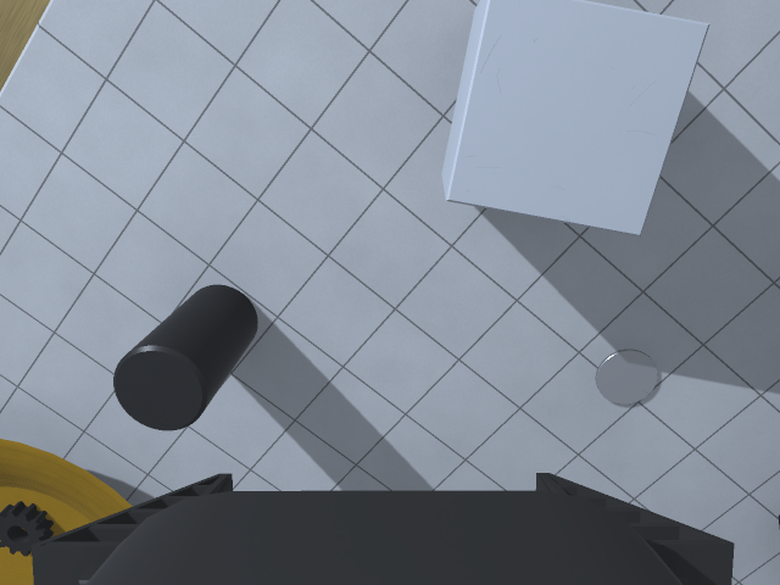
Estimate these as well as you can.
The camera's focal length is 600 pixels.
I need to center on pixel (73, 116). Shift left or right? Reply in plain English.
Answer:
Aligning the TCP with pixel (73, 116) requires a shift to the left.
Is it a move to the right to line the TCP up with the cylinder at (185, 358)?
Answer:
no
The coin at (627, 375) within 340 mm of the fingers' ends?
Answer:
yes
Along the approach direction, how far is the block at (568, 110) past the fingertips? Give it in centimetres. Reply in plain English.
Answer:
For the fingertips to be even with the block at (568, 110), the arm must advance 1.7 cm.
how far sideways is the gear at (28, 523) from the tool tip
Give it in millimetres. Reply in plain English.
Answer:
The sideways correction needed to align the end effector with the gear at (28, 523) is 169 mm left.
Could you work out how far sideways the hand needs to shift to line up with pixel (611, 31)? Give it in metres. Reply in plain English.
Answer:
Lining my fingers up with pixel (611, 31) takes a sideways move of 0.060 m right.
